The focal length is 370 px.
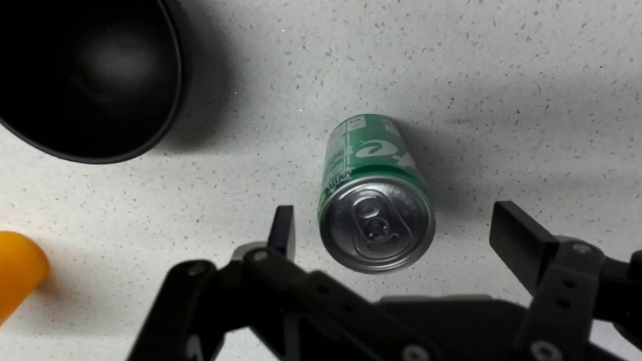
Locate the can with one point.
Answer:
(368, 155)

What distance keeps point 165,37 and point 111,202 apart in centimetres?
14.2

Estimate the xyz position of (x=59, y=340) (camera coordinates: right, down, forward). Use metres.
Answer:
(-0.261, 0.162, 0.361)

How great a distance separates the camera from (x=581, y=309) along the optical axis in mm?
79

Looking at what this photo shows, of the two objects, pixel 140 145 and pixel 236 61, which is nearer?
pixel 140 145

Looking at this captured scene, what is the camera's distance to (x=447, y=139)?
0.849 feet

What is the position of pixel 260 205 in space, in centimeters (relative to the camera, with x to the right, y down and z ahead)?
(-5.1, 2.3, 28.8)

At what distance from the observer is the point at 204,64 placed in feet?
0.804

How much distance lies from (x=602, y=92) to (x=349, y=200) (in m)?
0.198

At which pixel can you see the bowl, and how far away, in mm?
(91, 75), 240 mm

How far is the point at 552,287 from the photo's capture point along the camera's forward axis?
8.7 centimetres

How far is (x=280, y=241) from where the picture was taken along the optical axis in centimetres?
12.8

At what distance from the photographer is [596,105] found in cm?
24.4

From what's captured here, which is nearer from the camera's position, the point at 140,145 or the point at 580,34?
the point at 140,145

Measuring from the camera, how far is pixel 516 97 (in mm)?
244

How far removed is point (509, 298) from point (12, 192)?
41.9 cm

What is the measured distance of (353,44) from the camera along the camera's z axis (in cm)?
23.5

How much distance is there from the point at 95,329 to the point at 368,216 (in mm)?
329

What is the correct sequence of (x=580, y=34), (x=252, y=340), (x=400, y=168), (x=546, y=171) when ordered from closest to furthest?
(x=400, y=168) → (x=580, y=34) → (x=546, y=171) → (x=252, y=340)
